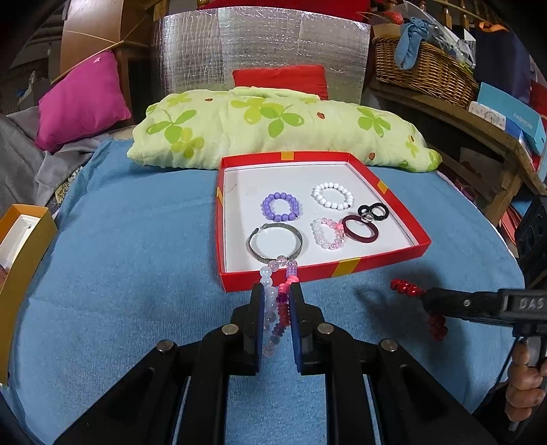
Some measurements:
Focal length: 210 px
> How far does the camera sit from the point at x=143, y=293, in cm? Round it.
19 cm
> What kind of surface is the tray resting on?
It is resting on a blue fabric cover that looks like bedding.
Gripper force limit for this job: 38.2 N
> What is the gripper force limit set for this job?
The gripper force limit is 38.2 N.
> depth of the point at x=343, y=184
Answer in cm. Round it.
35 cm
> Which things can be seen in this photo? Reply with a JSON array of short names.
["black gripper", "white tray with red rim", "beaded bracelets", "metal ring", "blue bed cover", "green leaf-patterned pillow", "pink cushion", "wicker basket", "hand"]
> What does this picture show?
A black gripper holds a beaded bracelet in front of a red-rimmed white tray containing several bracelets and rings, while a second black gripper on the right holds a red beaded strand.
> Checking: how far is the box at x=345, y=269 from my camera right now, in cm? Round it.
21 cm
